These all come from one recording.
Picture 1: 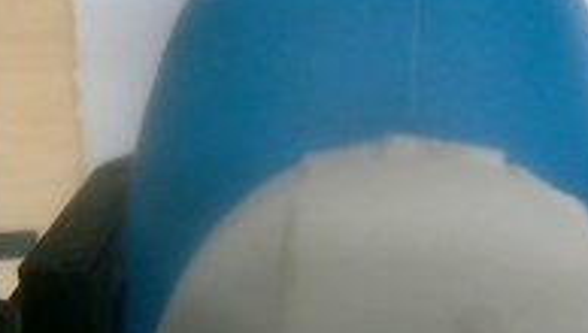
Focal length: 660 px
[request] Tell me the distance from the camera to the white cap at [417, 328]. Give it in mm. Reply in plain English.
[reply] In this image, the depth of the white cap at [417, 328] is roughly 54 mm.
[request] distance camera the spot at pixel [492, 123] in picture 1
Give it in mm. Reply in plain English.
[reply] The estimated depth of the spot at pixel [492, 123] in picture 1 from the camera is 68 mm.
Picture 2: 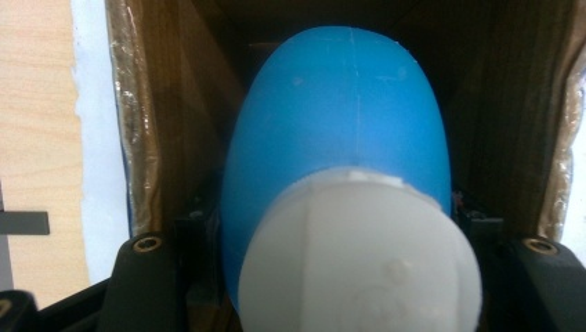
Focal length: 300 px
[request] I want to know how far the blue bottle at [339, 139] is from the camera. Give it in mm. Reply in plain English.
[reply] The camera is separated from the blue bottle at [339, 139] by 70 mm.
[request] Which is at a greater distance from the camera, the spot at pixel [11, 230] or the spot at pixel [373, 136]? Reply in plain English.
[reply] Between the spot at pixel [11, 230] and the spot at pixel [373, 136], the more distant from the lens is the spot at pixel [11, 230].
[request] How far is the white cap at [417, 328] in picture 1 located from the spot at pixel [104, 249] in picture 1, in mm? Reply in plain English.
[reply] Going straight from the white cap at [417, 328] in picture 1 to the spot at pixel [104, 249] in picture 1 covers 40 mm.
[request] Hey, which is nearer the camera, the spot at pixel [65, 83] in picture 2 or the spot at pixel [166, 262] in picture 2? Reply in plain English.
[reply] The nearer to the camera, of the spot at pixel [65, 83] in picture 2 and the spot at pixel [166, 262] in picture 2, is the spot at pixel [166, 262] in picture 2.
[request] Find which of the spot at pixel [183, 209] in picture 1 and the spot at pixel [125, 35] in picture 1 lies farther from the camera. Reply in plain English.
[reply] Between the spot at pixel [125, 35] in picture 1 and the spot at pixel [183, 209] in picture 1, the one that lies farther from the camera is the spot at pixel [125, 35] in picture 1.
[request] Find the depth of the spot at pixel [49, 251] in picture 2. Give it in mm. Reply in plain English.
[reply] Relative to the camera, the spot at pixel [49, 251] in picture 2 sits at a depth of 259 mm.
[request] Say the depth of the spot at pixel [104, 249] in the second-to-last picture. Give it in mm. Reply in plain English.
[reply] From where the picture was taken, the spot at pixel [104, 249] in the second-to-last picture is about 77 mm away.
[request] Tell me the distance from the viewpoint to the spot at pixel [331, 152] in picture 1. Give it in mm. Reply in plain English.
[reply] The distance from the camera to the spot at pixel [331, 152] in picture 1 is 67 mm.
